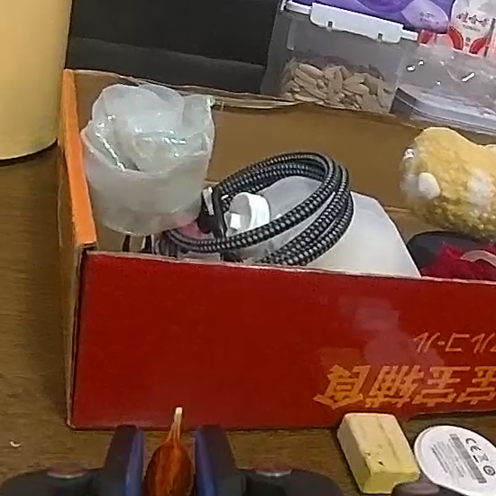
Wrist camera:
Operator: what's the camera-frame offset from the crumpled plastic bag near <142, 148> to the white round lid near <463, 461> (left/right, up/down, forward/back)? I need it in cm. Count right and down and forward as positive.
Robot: (+11.9, +11.8, -3.3)
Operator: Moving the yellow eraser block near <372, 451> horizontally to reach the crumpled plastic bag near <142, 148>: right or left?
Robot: left
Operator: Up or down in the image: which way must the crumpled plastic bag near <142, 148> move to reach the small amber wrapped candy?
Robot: down
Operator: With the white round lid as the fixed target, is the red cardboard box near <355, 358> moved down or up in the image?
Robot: down
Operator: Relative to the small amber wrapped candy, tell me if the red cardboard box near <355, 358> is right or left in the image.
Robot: right
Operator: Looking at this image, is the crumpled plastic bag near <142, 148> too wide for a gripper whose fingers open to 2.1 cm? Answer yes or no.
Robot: Yes
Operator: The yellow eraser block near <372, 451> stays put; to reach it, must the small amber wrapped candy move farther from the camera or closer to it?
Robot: farther
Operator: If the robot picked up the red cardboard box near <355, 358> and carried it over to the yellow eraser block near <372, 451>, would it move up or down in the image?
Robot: down
